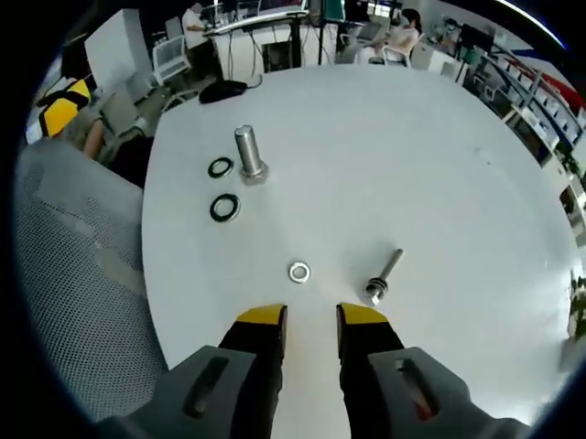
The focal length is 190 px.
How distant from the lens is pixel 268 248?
0.579ft

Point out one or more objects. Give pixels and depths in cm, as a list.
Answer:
- upright threaded stud (247, 154): 17.8 cm
- small bolt (383, 276): 15.3 cm
- white table (439, 164): 23.7 cm
- smaller bright washer (298, 272): 16.6 cm

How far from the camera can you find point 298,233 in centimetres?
18.4

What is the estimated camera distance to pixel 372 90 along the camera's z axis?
0.35 m

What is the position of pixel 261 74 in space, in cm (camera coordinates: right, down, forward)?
(-11.8, -37.9, 39.6)

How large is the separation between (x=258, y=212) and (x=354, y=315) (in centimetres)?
14.1

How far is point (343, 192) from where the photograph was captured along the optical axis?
0.679 ft

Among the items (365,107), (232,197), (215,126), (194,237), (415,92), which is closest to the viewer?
(194,237)

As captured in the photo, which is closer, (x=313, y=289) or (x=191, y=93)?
(x=313, y=289)

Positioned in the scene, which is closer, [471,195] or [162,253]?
[162,253]

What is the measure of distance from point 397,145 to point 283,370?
12.13 inches

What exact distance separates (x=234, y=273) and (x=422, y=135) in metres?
0.35

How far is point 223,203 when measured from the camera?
0.20m

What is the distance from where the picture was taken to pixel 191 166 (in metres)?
0.23

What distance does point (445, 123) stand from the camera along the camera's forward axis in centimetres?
30.7

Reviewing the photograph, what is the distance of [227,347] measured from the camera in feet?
0.21

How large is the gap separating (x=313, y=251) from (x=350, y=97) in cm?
31.7

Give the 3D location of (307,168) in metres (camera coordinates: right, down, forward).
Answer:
(0.001, -0.059, 0.223)
